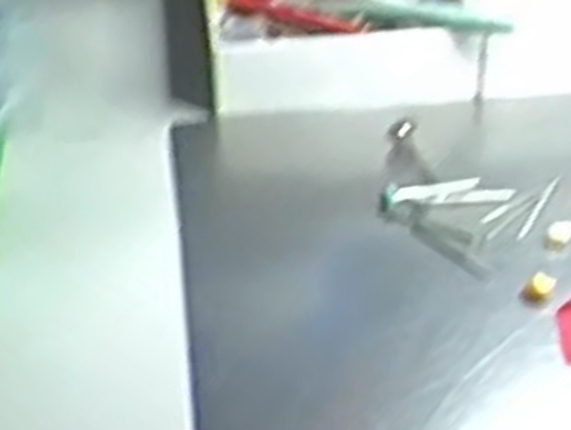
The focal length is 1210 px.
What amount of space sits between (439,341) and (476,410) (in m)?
0.035

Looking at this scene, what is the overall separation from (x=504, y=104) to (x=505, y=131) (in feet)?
0.046

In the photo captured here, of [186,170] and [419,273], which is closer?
[419,273]

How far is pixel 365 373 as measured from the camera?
0.471 metres

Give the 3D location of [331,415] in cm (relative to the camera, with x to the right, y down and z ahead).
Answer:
(1.7, 7.3, 45.4)

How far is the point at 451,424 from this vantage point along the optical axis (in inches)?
17.75

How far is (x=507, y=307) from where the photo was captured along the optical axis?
494 mm

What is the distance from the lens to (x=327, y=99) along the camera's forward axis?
1.977 ft

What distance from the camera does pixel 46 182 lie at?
1.838 feet

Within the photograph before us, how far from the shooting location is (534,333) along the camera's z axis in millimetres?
485

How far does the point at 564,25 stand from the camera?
2.104ft

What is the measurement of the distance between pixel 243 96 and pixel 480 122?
0.396 feet

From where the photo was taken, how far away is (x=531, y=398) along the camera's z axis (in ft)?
1.505

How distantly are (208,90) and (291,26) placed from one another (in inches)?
2.98

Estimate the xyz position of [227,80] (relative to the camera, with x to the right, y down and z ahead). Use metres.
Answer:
(-0.029, -0.065, 0.591)

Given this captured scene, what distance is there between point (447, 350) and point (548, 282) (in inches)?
2.01

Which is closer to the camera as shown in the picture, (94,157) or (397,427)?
(397,427)

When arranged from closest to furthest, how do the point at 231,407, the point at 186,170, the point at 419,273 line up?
the point at 231,407 < the point at 419,273 < the point at 186,170

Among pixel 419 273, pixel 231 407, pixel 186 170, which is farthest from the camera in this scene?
pixel 186 170

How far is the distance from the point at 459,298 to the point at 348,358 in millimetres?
55

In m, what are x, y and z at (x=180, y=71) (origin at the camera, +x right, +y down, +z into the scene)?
(-0.052, -0.071, 0.594)

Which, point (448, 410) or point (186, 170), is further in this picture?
point (186, 170)

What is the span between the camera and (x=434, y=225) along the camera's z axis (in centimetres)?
53.1
